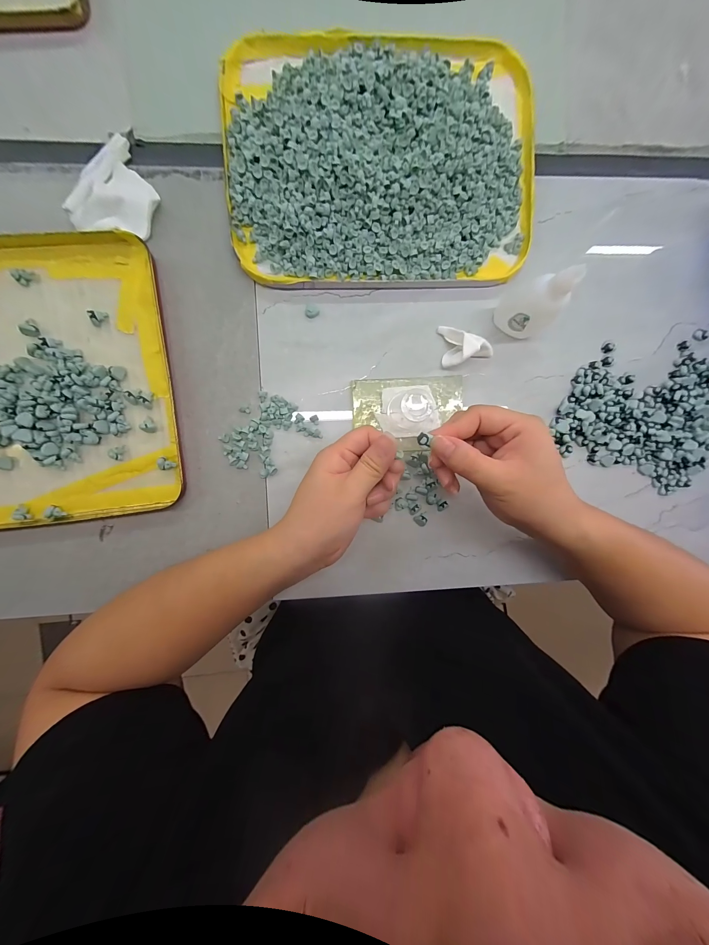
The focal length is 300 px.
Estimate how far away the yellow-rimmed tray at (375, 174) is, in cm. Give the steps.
Edges: (223, 153), (532, 153)
True span ≈ 27.3 cm
Span in pixels = 532 - 223 = 309 px
Depth = focal length · true span / span in pixels = 300 · 27.3 / 309 = 26.5 cm
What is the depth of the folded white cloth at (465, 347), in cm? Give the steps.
Edges: (443, 355), (492, 355)
True span ≈ 4.6 cm
Span in pixels = 492 - 443 = 49 px
Depth = focal length · true span / span in pixels = 300 · 4.6 / 49 = 28.2 cm
